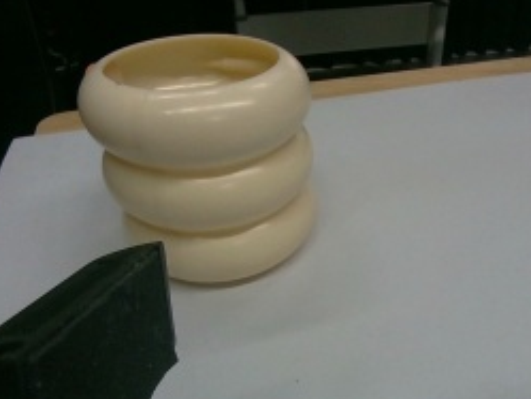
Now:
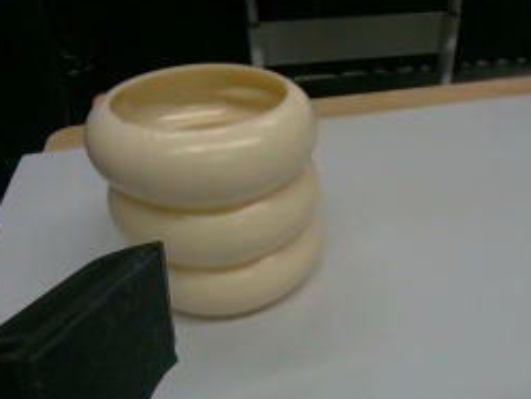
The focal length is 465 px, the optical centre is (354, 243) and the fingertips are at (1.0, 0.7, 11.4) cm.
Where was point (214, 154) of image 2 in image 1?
[208, 115]
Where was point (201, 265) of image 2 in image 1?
[196, 230]
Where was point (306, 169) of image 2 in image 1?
[298, 134]
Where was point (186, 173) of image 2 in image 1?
[181, 134]
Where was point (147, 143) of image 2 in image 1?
[142, 104]
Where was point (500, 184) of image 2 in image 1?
[491, 157]
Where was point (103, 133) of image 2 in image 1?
[97, 96]
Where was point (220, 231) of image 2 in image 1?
[215, 195]
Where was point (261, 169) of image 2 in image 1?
[254, 131]
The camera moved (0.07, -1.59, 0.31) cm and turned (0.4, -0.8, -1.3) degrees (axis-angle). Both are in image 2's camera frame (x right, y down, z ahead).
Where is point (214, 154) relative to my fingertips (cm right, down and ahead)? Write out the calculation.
Same point in image 1: (208, 115)
Lens distortion: small
Without the rotation = (208, 115) rotated by (-0.4, 0.8, 1.3) degrees = (218, 116)
Parallax in y = 116 − 154 = -38 px
Pixels from centre = 116 − 243 = -127 px
Depth = (focal length × move down − pixels from centre × move ahead) ÷ parallax = (465 × (-1.59) − (-127) × 0.31) ÷ (-38) = (-739.35 − (-39.37)) ÷ (-38) = -699.98 ÷ (-38) = 18.4 cm
Right of the camera = (x − centre x) × depth ÷ focal length = (214 − 354) × 18.4 ÷ 465 = -5.5 cm
Down from the camera = (y − centre y) × depth ÷ focal length = (154 − 243) × 18.4 ÷ 465 = -3.5 cm
From the fingertips = (right, down, depth) − fingertips = (-5.5, -3.5, 18.4) − (1.0, 0.7, 11.4) = (-6.5, -4.2, 7.0) cm
If I closed now, would that point be between the fingertips? no
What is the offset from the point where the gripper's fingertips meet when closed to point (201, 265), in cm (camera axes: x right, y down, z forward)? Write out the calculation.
Same point in image 1: (196, 230)
Lens distortion: small
Without the rotation = (196, 230) rotated by (-0.4, 0.8, 1.3) degrees = (204, 230)
Parallax in y = 230 − 265 = -35 px
Pixels from centre = 230 − 243 = -13 px
Depth = (focal length × move down − pixels from centre × move ahead) ÷ parallax = (465 × (-1.59) − (-13) × 0.31) ÷ (-35) = (-739.35 − (-4.03)) ÷ (-35) = -735.32 ÷ (-35) = 21.0 cm
Right of the camera = (x − centre x) × depth ÷ focal length = (201 − 354) × 21.0 ÷ 465 = -6.9 cm
Down from the camera = (y − centre y) × depth ÷ focal length = (265 − 243) × 21.0 ÷ 465 = 1.0 cm
From the fingertips = (right, down, depth) − fingertips = (-6.9, 1.0, 21.0) − (1.0, 0.7, 11.4) = (-7.9, 0.3, 9.6) cm
If I closed now, would that point be between the fingertips? no
